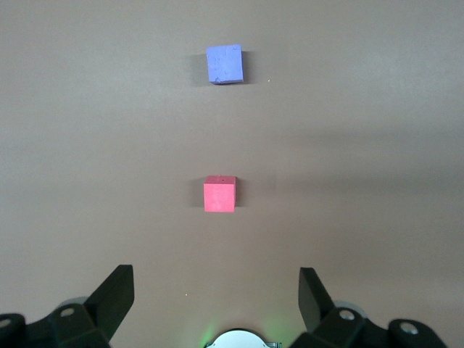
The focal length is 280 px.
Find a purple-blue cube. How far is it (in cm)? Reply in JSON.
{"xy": [225, 58], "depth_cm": 49.0}
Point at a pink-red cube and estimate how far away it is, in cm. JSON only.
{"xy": [218, 188], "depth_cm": 55.2}
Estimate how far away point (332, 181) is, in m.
0.60
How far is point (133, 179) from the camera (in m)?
0.62
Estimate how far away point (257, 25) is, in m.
0.53
